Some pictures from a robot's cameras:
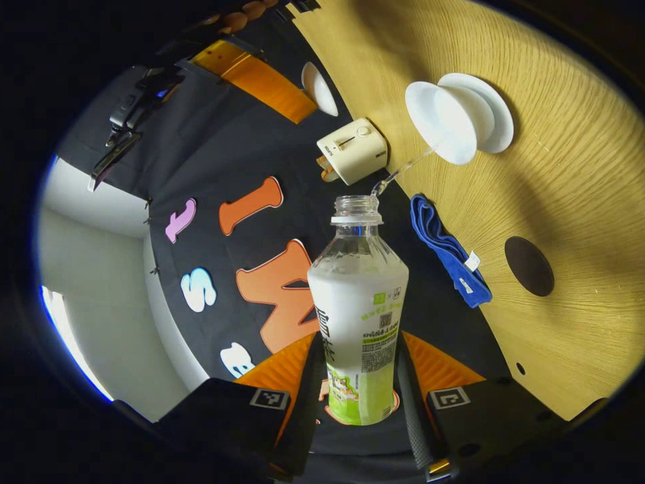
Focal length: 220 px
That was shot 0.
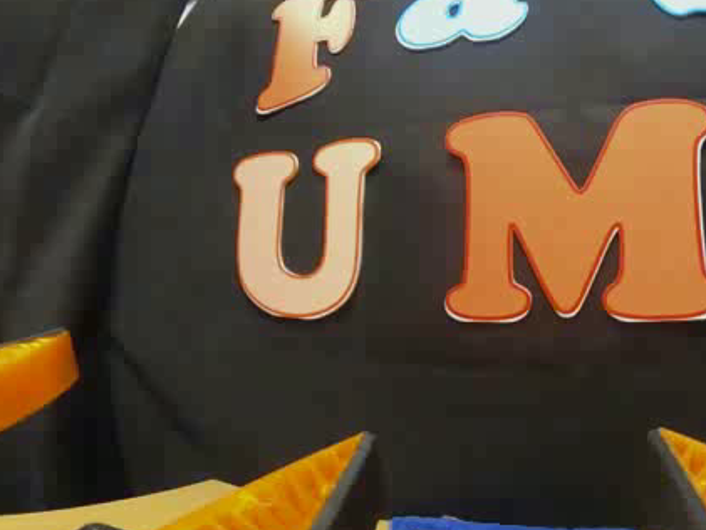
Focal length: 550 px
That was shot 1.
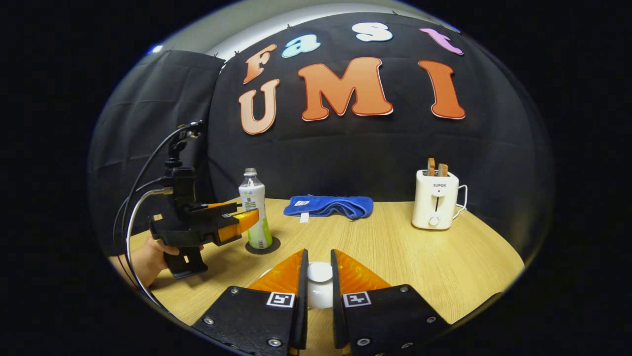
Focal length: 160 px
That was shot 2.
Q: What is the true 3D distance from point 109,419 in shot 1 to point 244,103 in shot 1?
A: approximately 77.5 centimetres
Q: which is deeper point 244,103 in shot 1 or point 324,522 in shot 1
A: point 244,103 in shot 1
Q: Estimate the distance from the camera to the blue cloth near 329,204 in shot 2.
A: approximately 52.9 centimetres
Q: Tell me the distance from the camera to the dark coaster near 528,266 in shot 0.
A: approximately 18.4 centimetres
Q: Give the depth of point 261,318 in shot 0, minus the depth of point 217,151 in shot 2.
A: -11.1 centimetres
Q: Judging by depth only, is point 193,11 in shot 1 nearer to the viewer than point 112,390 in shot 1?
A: no
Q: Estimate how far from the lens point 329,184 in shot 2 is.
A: approximately 62.8 centimetres
